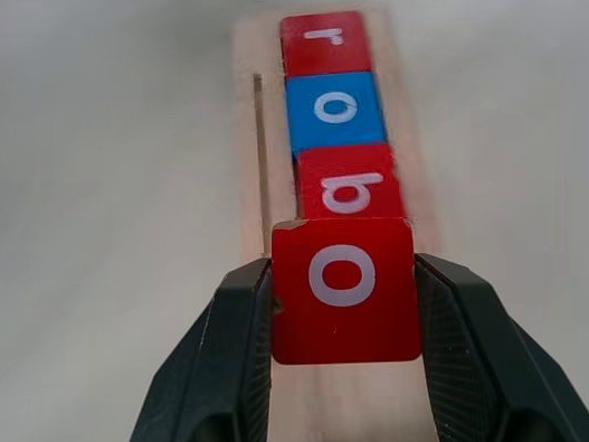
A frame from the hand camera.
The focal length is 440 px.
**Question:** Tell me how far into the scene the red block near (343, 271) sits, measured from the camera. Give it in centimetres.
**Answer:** About 9.4 cm from the camera.

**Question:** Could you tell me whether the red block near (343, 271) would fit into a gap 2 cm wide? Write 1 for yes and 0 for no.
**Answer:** 0

